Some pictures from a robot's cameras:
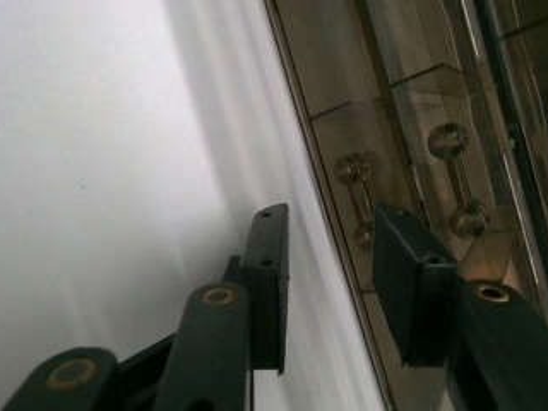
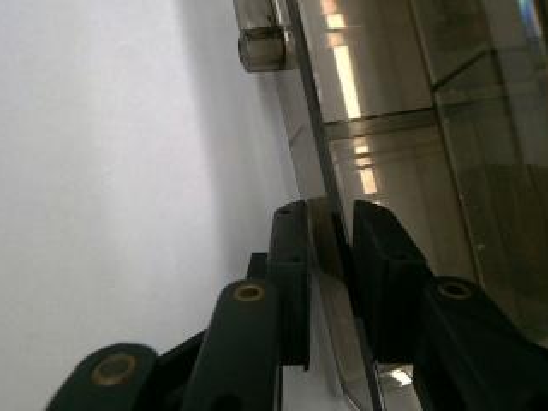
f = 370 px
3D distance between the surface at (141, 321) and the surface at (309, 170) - 6.3 centimetres
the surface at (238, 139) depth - 11.5 centimetres
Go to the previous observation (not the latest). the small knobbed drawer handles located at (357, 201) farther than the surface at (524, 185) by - 3.2 centimetres
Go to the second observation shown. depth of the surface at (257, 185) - 11.4 centimetres
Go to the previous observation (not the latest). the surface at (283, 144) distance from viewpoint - 13.6 centimetres
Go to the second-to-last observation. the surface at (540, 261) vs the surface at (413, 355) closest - the surface at (413, 355)
